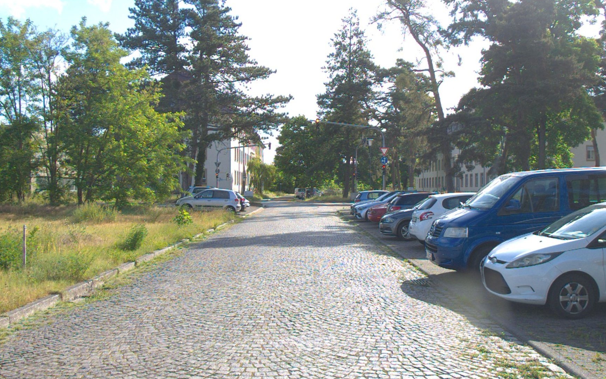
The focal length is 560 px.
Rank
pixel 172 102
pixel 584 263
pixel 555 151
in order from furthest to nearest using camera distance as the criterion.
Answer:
pixel 172 102
pixel 555 151
pixel 584 263

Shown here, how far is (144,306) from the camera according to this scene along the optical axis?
296 inches

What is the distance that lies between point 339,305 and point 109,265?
527 centimetres

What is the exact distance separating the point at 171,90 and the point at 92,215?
2504 cm

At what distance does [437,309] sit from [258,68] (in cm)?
5219

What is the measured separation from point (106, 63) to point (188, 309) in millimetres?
28469

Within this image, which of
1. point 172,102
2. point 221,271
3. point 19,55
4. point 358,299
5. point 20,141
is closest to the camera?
point 358,299

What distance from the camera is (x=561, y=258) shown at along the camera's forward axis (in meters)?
7.26

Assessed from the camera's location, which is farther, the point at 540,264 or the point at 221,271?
the point at 221,271

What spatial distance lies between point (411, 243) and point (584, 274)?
971 centimetres

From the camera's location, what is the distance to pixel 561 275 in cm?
723

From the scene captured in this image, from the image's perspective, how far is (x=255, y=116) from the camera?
52.6 metres

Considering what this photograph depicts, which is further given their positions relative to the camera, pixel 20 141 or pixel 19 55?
pixel 20 141

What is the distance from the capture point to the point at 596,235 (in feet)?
24.1

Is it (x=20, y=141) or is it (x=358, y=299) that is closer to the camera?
(x=358, y=299)

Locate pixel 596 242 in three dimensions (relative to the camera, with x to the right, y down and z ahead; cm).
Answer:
(384, 66, 730)

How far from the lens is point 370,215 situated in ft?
78.5

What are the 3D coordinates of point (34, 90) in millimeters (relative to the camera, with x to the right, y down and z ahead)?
(-14364, -5029, 30456)

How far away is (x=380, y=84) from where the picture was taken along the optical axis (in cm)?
7222

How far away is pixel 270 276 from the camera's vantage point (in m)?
10.0

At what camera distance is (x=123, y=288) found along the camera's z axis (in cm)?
966

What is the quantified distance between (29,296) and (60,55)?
25950 millimetres

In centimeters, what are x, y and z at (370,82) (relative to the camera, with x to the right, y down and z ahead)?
(869, -1309, 7235)
